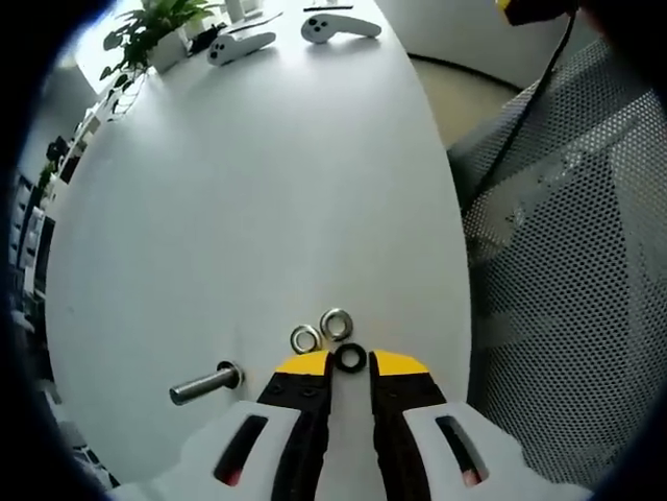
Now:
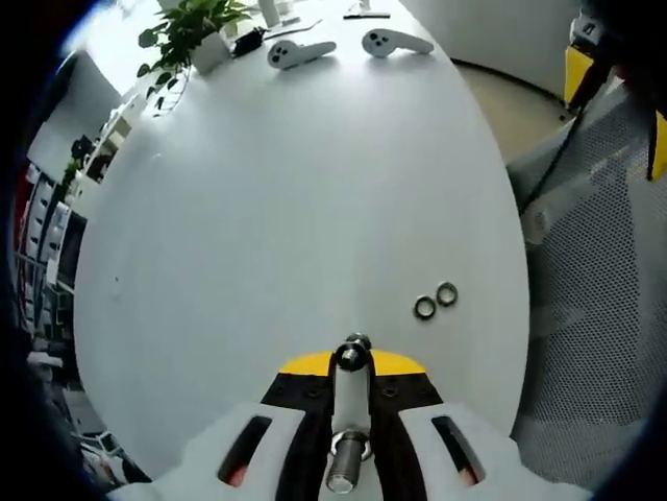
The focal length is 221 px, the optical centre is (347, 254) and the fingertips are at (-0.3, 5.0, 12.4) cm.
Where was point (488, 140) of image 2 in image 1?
[429, 123]
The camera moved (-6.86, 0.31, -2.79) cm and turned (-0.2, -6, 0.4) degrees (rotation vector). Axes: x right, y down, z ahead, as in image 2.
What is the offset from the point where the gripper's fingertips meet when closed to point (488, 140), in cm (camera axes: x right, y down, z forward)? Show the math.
In image 1: (429, 123)
Lens distortion: too large to triangulate
Depth ≈ 19.3 cm
Right of the camera ≈ 16.4 cm
Down from the camera ≈ -13.3 cm
Offset = (right, down, depth) - fingertips = (16.4, -13.3, 19.3) - (-0.3, 5.0, 12.4) = (16.7, -18.3, 6.9) cm
Between the fingers? no
